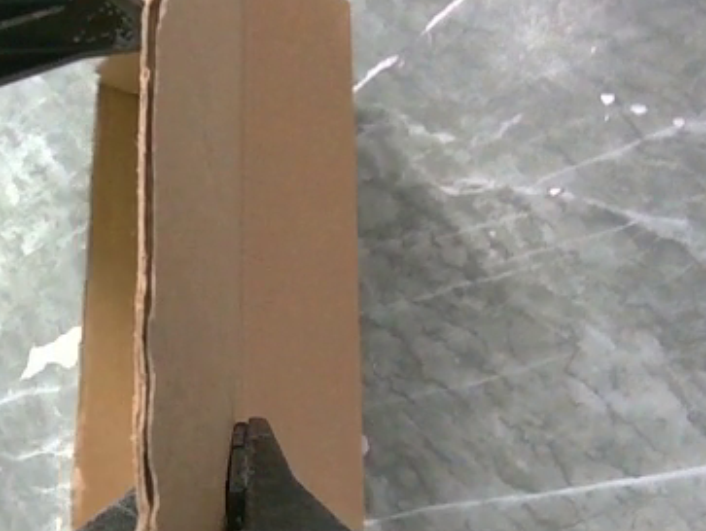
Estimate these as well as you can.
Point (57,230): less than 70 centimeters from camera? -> Yes.
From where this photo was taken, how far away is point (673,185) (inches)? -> The camera is 10.2 inches from point (673,185).
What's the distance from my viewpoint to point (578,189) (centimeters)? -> Roughly 27.0 centimeters.
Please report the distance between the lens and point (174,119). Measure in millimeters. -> That's 111 millimeters.
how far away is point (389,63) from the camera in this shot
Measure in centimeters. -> Depth: 30.8 centimeters.
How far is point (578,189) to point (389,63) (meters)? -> Just about 0.090 meters.
